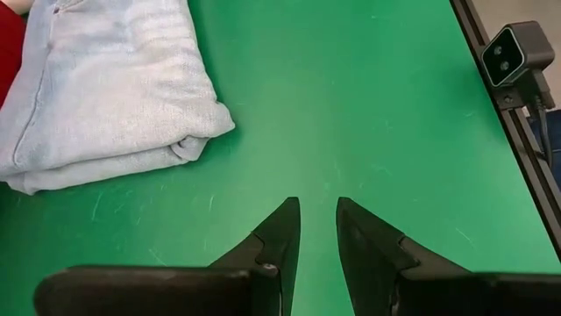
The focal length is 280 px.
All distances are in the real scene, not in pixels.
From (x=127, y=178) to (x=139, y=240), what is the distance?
75 millimetres

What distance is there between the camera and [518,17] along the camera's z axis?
32.6 centimetres

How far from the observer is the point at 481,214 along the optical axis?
0.860ft

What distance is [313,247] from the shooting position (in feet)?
0.897

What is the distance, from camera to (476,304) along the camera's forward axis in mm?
35

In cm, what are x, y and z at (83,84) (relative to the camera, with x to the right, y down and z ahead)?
(-24.5, -9.3, 34.5)

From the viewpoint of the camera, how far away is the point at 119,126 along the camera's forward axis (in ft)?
0.986

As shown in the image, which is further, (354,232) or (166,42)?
(166,42)

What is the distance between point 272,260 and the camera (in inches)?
2.36

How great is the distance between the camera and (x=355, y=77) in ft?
1.077

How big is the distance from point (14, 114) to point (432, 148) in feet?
1.516

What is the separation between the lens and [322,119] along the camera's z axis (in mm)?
317

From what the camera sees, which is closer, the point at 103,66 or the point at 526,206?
the point at 526,206

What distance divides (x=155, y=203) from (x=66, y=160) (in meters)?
0.103

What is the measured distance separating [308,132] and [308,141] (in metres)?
0.011

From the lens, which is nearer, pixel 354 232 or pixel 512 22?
pixel 354 232

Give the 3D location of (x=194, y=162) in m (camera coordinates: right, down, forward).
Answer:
(-0.100, 0.002, 0.321)

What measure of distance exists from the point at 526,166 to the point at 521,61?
0.320ft

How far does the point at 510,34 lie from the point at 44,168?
1.600 ft

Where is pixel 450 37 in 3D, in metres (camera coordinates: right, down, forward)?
(0.196, -0.144, 0.328)

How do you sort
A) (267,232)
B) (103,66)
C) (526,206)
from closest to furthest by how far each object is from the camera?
(267,232), (526,206), (103,66)

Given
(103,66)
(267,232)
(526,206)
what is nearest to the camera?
(267,232)

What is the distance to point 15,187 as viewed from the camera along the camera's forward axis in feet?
1.043
